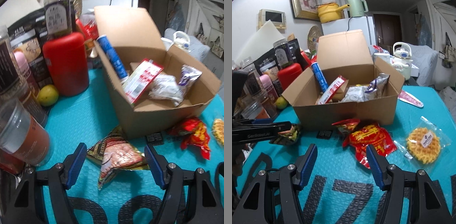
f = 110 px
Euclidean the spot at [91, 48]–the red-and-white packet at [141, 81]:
195mm.
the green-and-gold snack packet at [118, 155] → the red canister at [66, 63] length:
200mm.
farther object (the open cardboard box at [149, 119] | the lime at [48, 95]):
The lime.
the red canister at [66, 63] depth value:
194mm.
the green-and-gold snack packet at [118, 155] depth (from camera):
123mm.
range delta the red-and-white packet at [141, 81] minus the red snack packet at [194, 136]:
69mm.
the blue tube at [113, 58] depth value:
244mm.
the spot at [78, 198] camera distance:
120mm.
